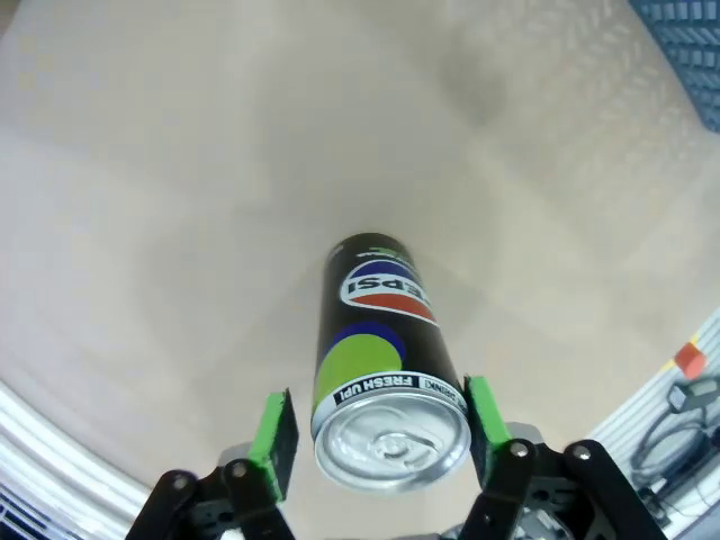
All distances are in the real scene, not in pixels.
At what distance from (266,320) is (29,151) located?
0.677ft

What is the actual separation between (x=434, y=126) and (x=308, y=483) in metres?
0.313

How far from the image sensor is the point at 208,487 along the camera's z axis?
94 millimetres

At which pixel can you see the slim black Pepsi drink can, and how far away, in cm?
[380,336], 13.1 cm

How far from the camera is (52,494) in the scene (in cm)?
36.2

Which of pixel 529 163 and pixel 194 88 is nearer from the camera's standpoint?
pixel 194 88

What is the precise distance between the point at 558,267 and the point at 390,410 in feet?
0.645

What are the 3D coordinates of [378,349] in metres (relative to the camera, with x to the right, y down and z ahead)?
(0.003, 0.018, 0.125)

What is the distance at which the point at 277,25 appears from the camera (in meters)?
0.179

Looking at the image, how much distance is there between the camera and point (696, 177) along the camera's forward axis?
0.226m

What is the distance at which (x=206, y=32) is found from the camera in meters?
0.177

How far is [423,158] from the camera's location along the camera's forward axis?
21.8cm

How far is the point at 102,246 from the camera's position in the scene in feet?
0.749

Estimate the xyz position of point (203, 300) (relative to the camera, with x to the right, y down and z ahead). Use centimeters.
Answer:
(-10.8, 0.6, 25.1)

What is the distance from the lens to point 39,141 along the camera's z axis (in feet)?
0.623

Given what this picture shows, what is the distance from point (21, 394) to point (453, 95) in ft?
1.468

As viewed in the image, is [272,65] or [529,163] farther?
[529,163]

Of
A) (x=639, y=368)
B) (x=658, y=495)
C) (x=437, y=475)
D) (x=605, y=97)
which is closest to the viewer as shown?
(x=437, y=475)
